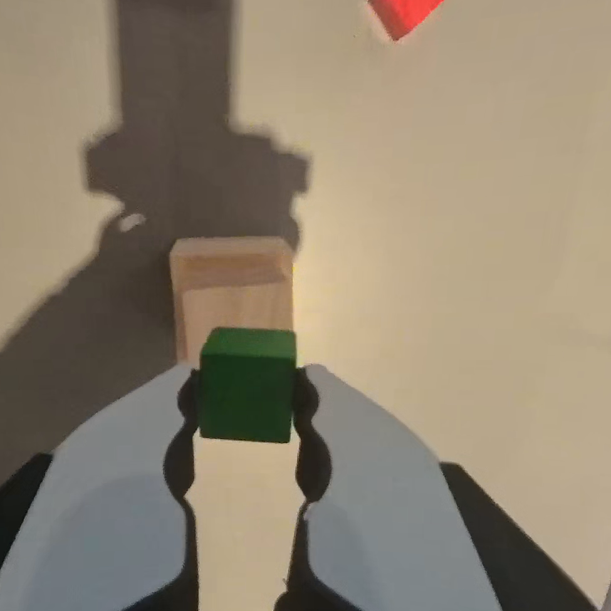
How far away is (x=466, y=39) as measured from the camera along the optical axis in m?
0.260

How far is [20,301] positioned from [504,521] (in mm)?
247

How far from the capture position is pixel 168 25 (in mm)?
236

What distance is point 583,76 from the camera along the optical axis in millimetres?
272

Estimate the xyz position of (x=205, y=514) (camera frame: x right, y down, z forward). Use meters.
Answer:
(-0.065, 0.134, 0.293)

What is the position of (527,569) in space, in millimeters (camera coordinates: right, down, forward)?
(32, 39, 71)

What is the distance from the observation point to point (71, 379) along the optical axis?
0.260m

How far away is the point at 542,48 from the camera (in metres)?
0.266

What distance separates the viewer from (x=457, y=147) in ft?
0.884

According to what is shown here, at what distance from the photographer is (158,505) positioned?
7.5cm

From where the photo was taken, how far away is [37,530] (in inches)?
2.66

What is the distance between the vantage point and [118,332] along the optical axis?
0.851ft

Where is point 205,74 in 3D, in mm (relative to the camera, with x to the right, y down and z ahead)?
(-47, -95, 243)
